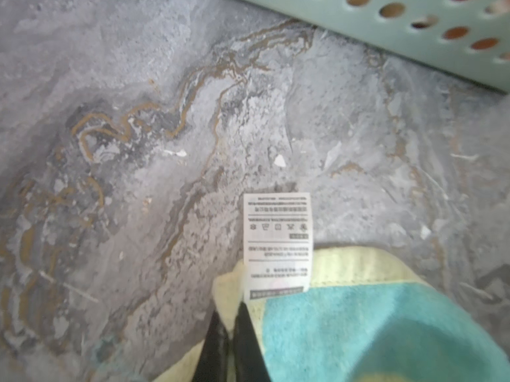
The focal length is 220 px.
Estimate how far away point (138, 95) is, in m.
0.098
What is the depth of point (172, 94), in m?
0.100
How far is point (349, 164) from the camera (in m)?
0.111
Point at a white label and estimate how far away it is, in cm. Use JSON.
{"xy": [277, 240], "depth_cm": 10.2}
